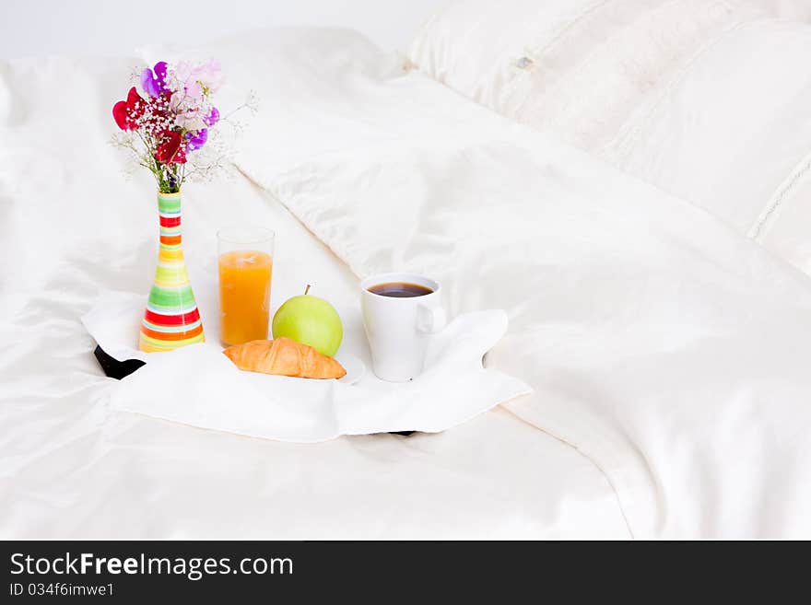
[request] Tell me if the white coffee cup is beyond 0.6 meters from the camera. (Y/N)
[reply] Y
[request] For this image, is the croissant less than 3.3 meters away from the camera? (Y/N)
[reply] Y
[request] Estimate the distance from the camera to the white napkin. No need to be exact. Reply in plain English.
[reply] Its depth is about 1.5 meters.
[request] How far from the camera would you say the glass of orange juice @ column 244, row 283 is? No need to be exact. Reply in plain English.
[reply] 1.6 meters or so.
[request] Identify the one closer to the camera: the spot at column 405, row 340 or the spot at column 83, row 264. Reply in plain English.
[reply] Pretty sure it's the spot at column 405, row 340.
